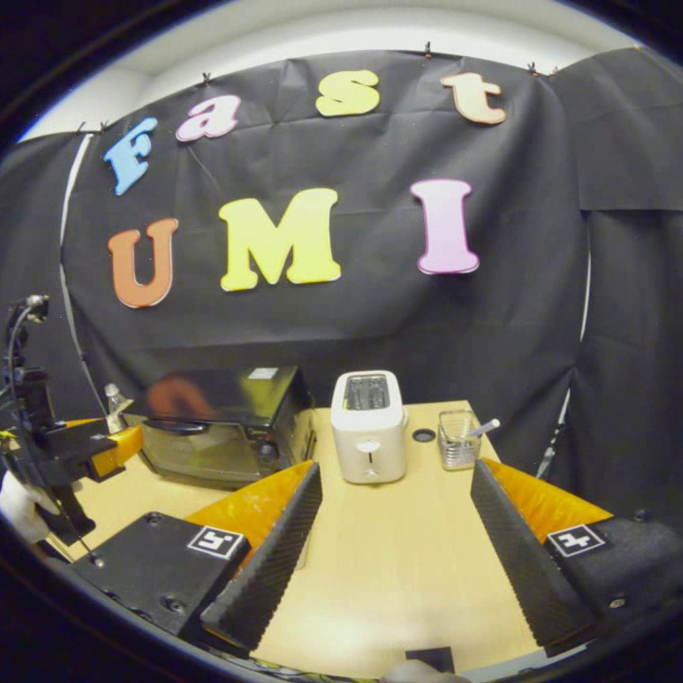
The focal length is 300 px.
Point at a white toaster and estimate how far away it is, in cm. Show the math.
Location: (366, 401)
Endpoints: (332, 426), (404, 426)
Apparent size = 404 - 332 = 72 px
Physical size ≈ 12.0 cm
Distance = focal length × physical size / apparent size = 300 × 12.0 / 72 = 50.0 cm
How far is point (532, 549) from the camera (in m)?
0.06
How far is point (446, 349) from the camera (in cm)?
87.1
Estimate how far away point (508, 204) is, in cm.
74.1
